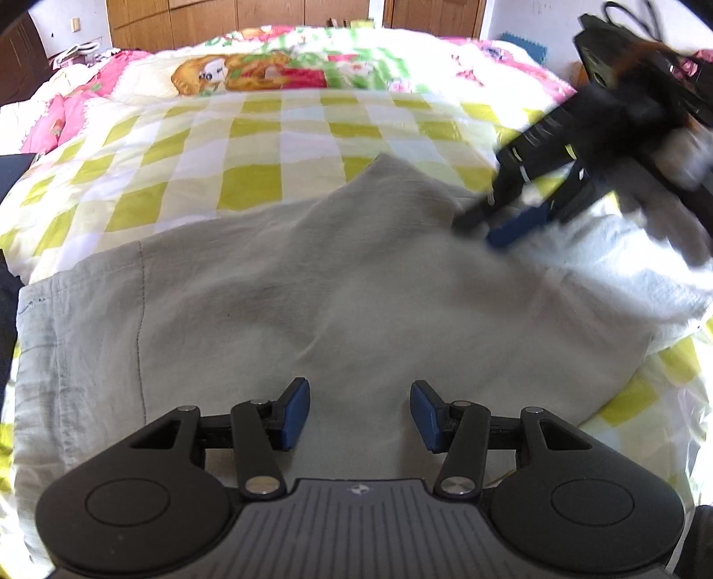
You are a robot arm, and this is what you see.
**Question:** Compare the green-and-white checked cover located at x=250, y=147 with point x=424, y=413: which one is closer to the camera?
A: the green-and-white checked cover located at x=250, y=147
B: point x=424, y=413
**Answer:** B: point x=424, y=413

**Question:** As seen in the photo, which lies farther from the camera: point x=637, y=291 or the cartoon-print quilt located at x=250, y=71?
A: point x=637, y=291
B: the cartoon-print quilt located at x=250, y=71
**Answer:** B: the cartoon-print quilt located at x=250, y=71

**Question:** Is point x=317, y=328 more than 10 inches from where the picture was taken?
A: Yes
B: No
**Answer:** B: No

**Question:** distance camera point x=112, y=370
A: 3.4 inches
B: 17.5 inches
C: 10.2 inches
D: 5.9 inches
**Answer:** D: 5.9 inches

**Question:** Give an estimate of the distance between the green-and-white checked cover located at x=250, y=147 and the cartoon-print quilt located at x=250, y=71.
A: 6.6 inches
B: 14.4 inches
**Answer:** B: 14.4 inches

